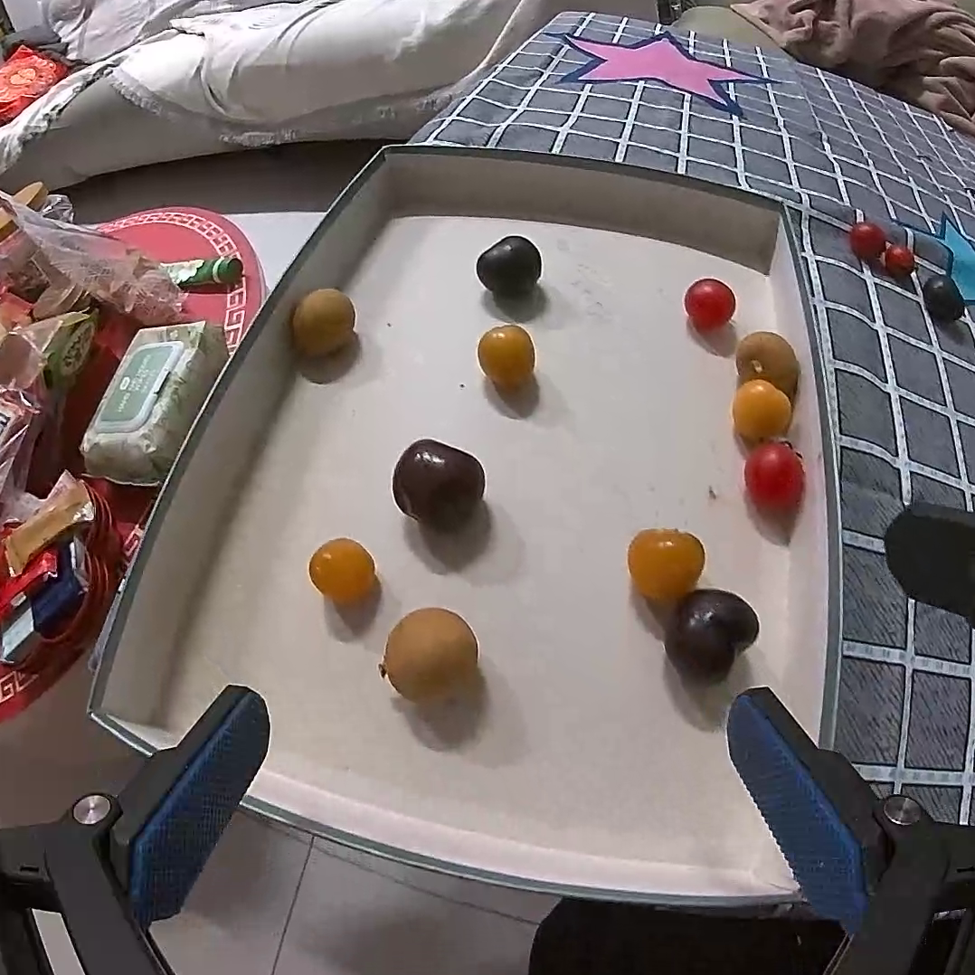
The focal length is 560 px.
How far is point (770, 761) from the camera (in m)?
0.086
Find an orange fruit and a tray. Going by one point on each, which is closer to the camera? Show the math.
Orange fruit: pixel (663, 562), depth ~ 15.6 cm
Tray: pixel (354, 198), depth ~ 22.7 cm
Comparison: 15.6 < 22.7
Closer: orange fruit
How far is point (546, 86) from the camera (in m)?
0.332
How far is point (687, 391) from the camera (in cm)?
20.3
